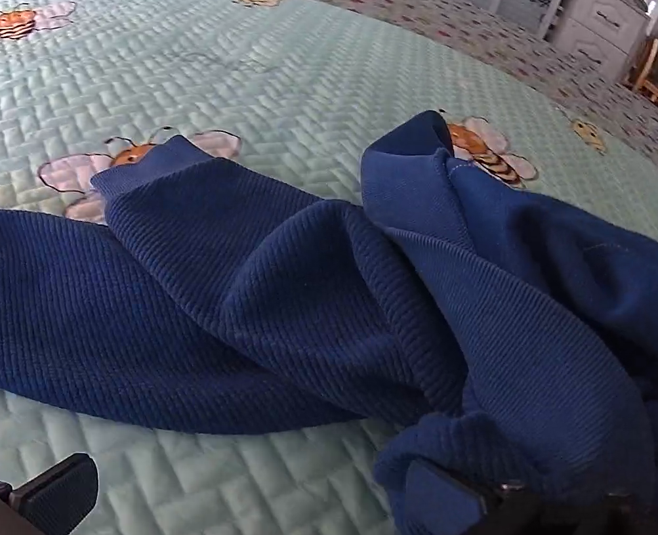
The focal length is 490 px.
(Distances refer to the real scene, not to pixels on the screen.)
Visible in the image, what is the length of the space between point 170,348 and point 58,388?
53 mm

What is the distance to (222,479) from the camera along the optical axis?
0.18 m

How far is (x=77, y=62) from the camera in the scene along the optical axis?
1.339 feet

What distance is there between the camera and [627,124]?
0.96m

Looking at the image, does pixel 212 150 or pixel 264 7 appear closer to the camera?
pixel 212 150

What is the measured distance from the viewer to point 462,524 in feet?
0.32

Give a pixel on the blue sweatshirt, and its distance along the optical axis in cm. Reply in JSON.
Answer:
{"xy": [206, 289], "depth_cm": 21.9}

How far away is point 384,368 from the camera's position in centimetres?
19.2

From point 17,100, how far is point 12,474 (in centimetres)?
33.4

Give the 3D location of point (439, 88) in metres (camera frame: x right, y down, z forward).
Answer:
(0.147, -0.232, 0.591)

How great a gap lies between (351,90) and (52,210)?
0.33 m

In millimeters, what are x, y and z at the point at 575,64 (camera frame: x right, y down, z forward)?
(743, -616, 1224)

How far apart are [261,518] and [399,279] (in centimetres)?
10.9

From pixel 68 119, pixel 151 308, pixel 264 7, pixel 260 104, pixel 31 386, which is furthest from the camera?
pixel 264 7

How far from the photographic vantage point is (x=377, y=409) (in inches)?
7.79

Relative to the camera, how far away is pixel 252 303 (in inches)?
8.21

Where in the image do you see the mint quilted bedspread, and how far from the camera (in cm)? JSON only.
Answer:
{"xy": [193, 92], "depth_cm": 41.0}

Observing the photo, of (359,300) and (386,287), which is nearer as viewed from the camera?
(386,287)

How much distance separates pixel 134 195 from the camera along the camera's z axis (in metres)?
0.24
